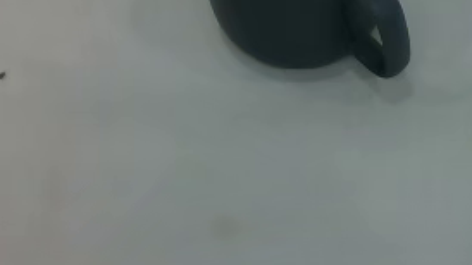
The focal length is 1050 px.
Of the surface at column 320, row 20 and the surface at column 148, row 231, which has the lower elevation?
The surface at column 148, row 231
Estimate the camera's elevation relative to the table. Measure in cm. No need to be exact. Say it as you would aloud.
Forty-seven centimetres
